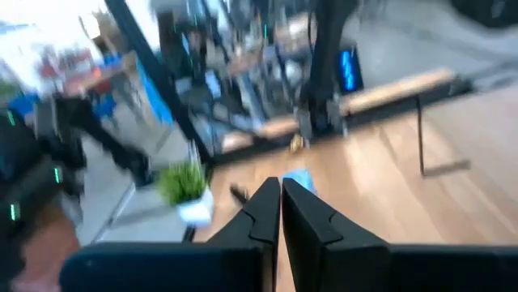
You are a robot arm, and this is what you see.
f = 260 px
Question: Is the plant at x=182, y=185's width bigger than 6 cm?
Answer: Yes.

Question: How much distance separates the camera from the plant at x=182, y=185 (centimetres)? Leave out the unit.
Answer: 57.3

